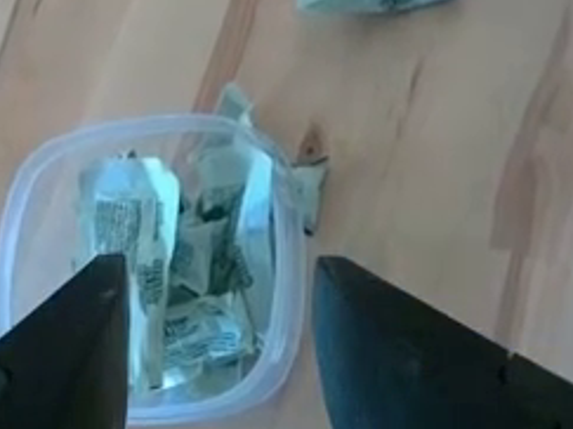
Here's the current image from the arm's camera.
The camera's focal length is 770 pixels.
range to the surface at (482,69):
26.1 centimetres
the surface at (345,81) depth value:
27.0 centimetres
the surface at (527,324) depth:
23.3 centimetres
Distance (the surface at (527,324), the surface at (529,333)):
0.3 centimetres
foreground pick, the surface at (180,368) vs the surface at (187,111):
The surface at (180,368)
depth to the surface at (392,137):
25.9 centimetres
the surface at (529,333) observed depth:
23.2 centimetres
